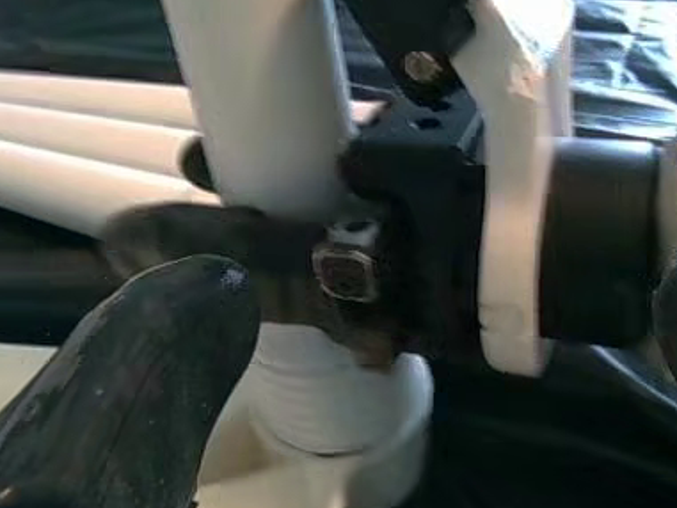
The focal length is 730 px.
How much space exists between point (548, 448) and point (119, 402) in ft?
0.55

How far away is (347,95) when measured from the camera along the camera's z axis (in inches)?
6.46

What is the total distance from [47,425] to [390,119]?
111 millimetres

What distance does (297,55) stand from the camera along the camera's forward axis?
0.494 ft

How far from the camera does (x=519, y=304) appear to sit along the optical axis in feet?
0.46

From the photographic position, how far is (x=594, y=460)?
20.2 centimetres

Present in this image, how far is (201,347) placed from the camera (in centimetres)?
8.5

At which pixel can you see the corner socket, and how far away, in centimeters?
(336, 443), 20.4 centimeters

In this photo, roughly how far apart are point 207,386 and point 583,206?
8.5cm

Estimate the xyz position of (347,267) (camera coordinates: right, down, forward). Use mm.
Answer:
(2, 3, 144)

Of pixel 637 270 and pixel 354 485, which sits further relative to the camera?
pixel 354 485

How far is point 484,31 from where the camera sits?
0.12 m

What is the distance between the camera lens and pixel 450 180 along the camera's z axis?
0.14m

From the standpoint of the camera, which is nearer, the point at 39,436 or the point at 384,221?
the point at 39,436

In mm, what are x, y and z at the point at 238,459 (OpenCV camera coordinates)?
(-29, 61, 218)

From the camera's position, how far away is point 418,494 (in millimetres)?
207

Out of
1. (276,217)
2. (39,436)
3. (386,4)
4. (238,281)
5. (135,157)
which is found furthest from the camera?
(135,157)

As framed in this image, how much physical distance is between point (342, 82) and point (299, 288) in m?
0.05
